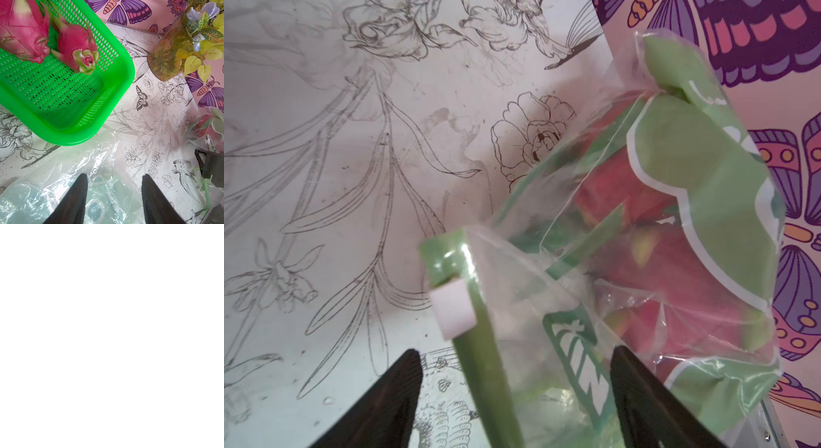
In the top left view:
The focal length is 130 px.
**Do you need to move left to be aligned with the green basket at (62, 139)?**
yes

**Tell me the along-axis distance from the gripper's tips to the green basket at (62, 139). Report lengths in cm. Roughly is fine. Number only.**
8

